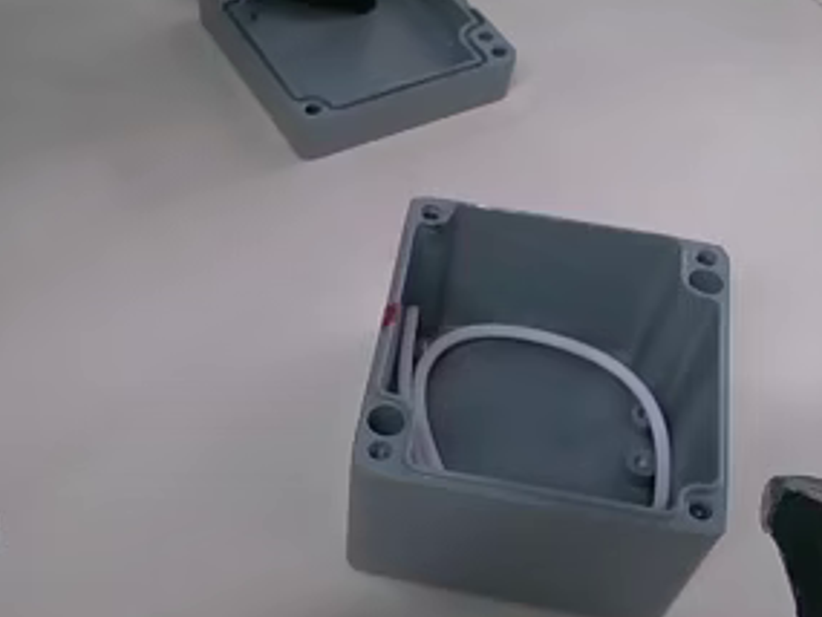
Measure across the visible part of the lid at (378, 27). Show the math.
Physical span ≈ 7.7 cm
Opposite edges: (238, 72), (466, 0)
Span in the image = sqrt((466 - 238)^2 + (72 - 0)^2) = 239 px
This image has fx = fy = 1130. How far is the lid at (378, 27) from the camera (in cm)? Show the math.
Depth = focal length * physical span / span in the image = 1130 * 7.7 / 239 = 36.4 cm
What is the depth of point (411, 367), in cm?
25.3
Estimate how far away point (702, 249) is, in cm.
25.0
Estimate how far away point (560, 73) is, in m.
0.348
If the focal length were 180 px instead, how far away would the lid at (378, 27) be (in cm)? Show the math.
Depth = focal length * physical span / span in the image = 180 * 7.7 / 239 = 5.8 cm
